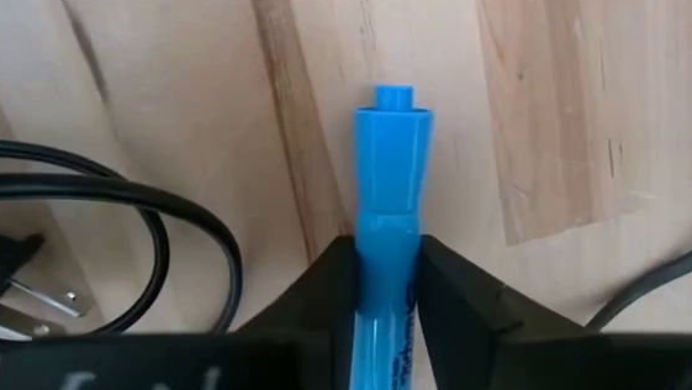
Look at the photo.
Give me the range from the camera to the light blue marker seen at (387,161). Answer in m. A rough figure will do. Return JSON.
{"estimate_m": 0.09}
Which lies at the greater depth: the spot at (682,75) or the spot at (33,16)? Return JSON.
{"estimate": "spot at (682,75)"}
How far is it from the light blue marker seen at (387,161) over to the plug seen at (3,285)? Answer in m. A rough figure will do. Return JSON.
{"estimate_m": 0.09}
